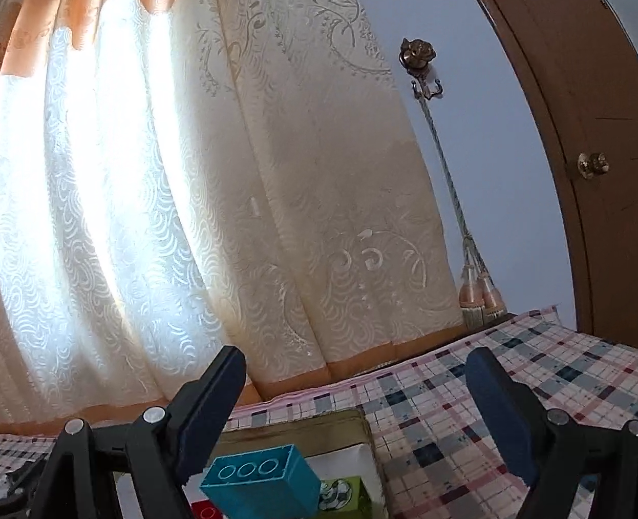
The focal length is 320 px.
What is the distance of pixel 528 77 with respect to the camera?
1.590ft

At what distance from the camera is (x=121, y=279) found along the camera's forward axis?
37.2cm

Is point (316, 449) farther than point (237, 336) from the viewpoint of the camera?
No

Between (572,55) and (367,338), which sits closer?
(367,338)

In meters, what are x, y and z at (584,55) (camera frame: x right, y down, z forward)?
(0.722, -0.593, 0.497)

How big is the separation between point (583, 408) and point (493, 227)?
36.7 centimetres

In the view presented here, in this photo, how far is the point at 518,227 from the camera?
19.17 inches

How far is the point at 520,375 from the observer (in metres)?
0.264

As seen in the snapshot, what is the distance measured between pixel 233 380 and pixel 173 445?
3.8 cm

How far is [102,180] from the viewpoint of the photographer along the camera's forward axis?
0.352m

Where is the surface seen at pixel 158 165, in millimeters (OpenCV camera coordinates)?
(-215, -123, 365)

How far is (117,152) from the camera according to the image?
350 mm

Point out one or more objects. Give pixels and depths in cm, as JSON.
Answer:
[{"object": "blue brick", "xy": [261, 482], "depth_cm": 13.9}, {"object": "green block", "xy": [346, 508], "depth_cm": 14.4}, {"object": "brown door", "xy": [607, 167], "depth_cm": 44.8}]

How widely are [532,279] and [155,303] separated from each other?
62.8 cm

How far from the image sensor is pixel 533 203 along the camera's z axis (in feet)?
1.613

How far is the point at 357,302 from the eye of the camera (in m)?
0.401

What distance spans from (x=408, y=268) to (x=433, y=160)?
0.190 m

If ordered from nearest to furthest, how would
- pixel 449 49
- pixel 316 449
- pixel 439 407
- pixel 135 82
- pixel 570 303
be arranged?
pixel 316 449, pixel 439 407, pixel 135 82, pixel 449 49, pixel 570 303
